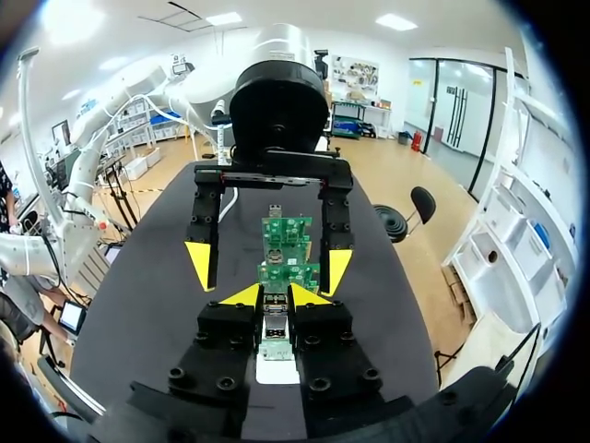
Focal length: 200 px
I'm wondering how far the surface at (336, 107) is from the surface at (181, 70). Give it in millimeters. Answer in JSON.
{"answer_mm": 3414}

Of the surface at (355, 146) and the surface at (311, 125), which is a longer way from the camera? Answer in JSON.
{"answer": "surface at (355, 146)"}

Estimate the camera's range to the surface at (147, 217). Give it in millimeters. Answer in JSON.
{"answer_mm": 478}

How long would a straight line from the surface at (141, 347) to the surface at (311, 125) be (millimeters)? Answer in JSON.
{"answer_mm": 396}

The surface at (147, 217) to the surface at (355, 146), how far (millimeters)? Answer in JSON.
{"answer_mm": 3456}

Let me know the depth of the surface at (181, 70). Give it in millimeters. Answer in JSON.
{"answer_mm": 2775}

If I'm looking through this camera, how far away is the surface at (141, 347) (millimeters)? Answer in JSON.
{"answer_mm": 206}

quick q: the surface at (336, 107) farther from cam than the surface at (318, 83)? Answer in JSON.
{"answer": true}

